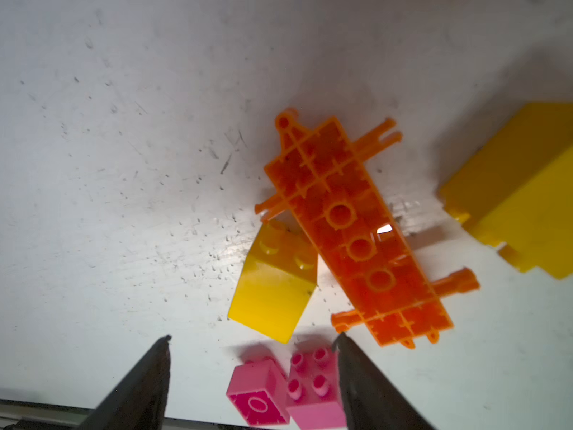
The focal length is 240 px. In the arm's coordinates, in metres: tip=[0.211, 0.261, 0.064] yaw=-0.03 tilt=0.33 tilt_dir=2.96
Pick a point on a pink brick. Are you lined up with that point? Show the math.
Pink brick: pixel (257, 389)
Spot straight below the gripper: (267, 308)
Gap right in the image ≈ -0.007 m
Gap up in the image ≈ -0.069 m
Image right, in the arm's axes = (cos(yaw), sin(yaw)) = (cos(-0.03), sin(-0.03)) = (1.000, -0.030)
Image up, in the arm's axes = (-sin(yaw), cos(yaw)) = (0.030, 1.000)
Move = gap right × image right + gap up × image up = -0.007 × (1.000, -0.030) + (-0.069) × (0.030, 1.000) = (-0.009, -0.069) m
Goal = tip + move = (0.211, 0.261) + (-0.009, -0.069) = (0.202, 0.192) m
Length of the move = √((-0.009)² + (-0.069)²) = 0.070 m
Lined up (within 0.02 m)? 0.070 ≥ 0.02, so no
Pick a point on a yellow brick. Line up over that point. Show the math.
Yellow brick: pixel (276, 284)
Spot straight below the gripper: (267, 308)
Gap right in the image ≈ 0.004 m
Gap up in the image ≈ 0.014 m
Image right, in the arm's axes = (cos(yaw), sin(yaw)) = (cos(-0.03), sin(-0.03)) = (1.000, -0.030)
Image up, in the arm's axes = (-sin(yaw), cos(yaw)) = (0.030, 1.000)
Move = gap right × image right + gap up × image up = 0.004 × (1.000, -0.030) + 0.014 × (0.030, 1.000) = (0.004, 0.014) m
Goal = tip + move = (0.211, 0.261) + (0.004, 0.014) = (0.215, 0.275) m
Length of the move = √(0.004² + 0.014²) = 0.015 m
Already lined up (within 0.02 m)? 0.015 < 0.02, so yes
